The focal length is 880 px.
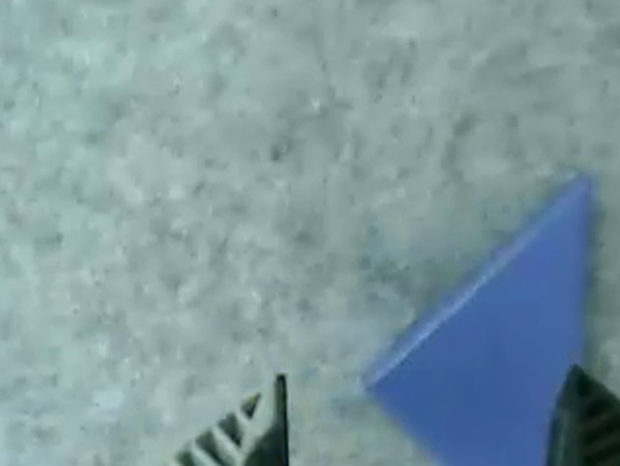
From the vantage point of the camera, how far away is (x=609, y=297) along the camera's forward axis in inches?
5.30

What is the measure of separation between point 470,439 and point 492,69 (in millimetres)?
56

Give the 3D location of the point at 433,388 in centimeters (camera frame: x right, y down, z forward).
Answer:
(1.8, 2.3, 12.9)

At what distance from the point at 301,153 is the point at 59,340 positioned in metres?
0.047

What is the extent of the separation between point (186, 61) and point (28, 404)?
5.8 cm

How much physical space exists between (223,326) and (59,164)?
3.4 cm

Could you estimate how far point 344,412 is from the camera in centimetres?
13.7

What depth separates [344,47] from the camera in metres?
0.134

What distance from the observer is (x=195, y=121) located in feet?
0.443

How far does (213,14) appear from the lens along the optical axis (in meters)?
0.134

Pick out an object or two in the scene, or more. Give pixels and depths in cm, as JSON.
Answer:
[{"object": "dark blue triangle", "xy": [500, 349], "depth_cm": 12.9}]

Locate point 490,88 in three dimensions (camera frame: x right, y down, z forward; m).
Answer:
(0.027, -0.022, 0.133)

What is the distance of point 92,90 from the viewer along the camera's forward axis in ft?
0.444

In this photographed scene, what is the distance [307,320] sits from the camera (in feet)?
0.447

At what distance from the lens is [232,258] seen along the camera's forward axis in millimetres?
136
